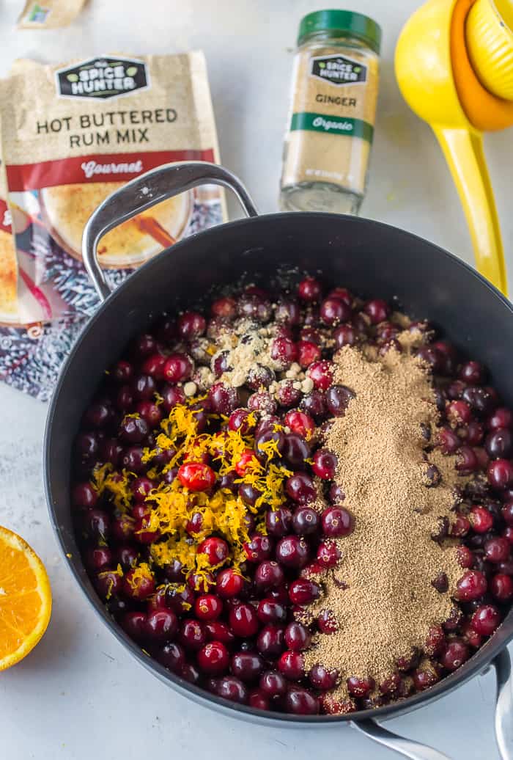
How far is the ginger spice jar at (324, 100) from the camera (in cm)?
72.2
